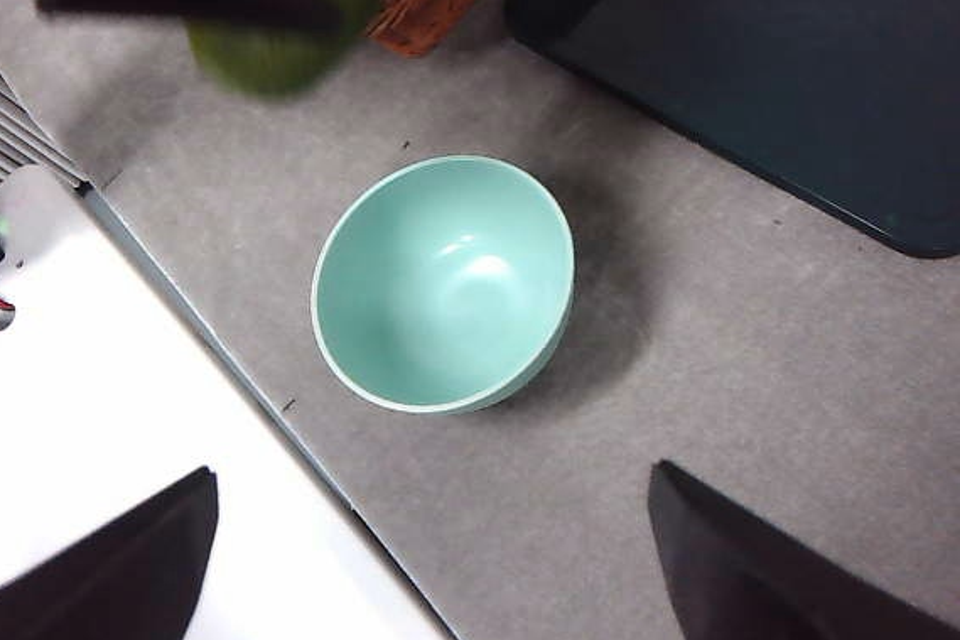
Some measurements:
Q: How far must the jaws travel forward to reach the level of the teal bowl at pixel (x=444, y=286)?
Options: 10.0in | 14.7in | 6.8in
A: 10.0in
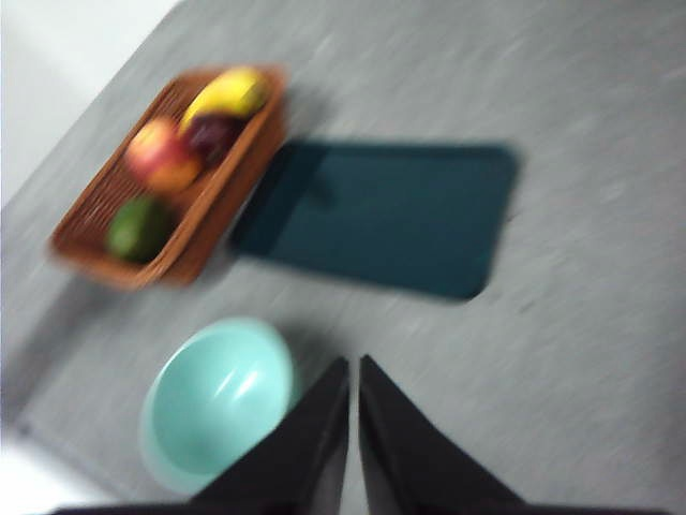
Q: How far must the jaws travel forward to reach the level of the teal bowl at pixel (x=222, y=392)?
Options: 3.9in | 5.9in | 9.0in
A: 9.0in
